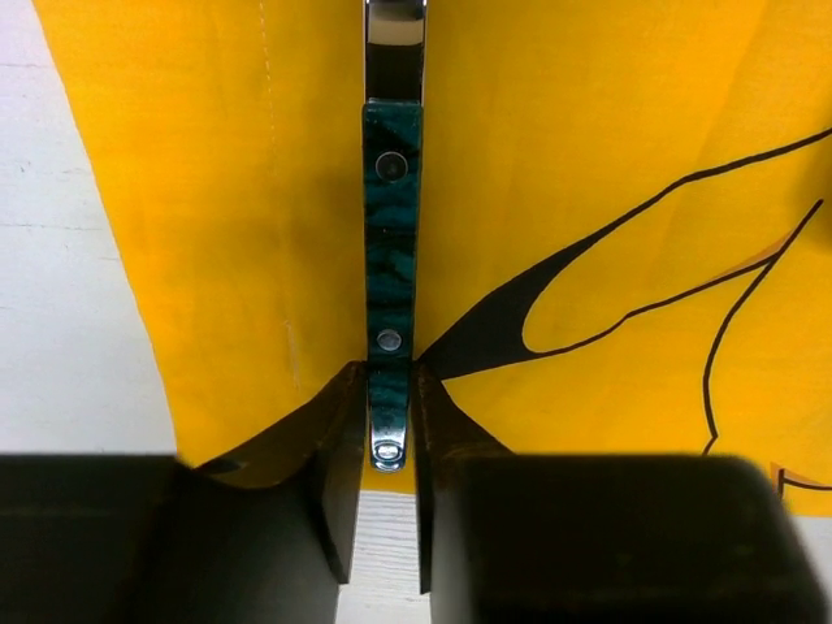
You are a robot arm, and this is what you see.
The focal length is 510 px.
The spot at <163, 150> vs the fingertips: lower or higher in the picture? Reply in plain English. The spot at <163, 150> is higher in the picture.
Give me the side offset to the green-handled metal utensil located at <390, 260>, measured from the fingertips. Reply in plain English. Relative to the jaws, the side-to-side position of the green-handled metal utensil located at <390, 260> is 0.2 centimeters right.
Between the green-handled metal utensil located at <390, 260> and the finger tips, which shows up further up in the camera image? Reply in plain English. In the camera image, the green-handled metal utensil located at <390, 260> appears further up.
